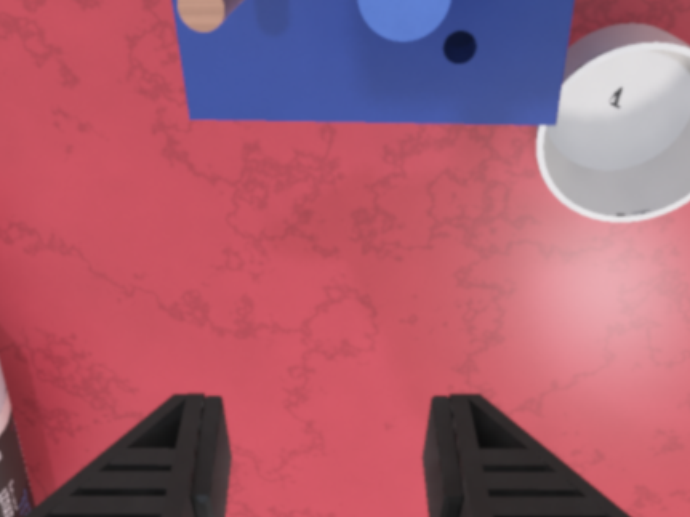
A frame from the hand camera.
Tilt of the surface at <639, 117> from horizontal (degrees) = 0 degrees
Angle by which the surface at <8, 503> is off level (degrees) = 79 degrees
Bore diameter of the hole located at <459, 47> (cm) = 0.8 centimeters
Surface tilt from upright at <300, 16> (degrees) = 90 degrees
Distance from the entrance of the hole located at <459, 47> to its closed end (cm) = 1.4 centimeters
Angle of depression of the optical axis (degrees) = 58 degrees
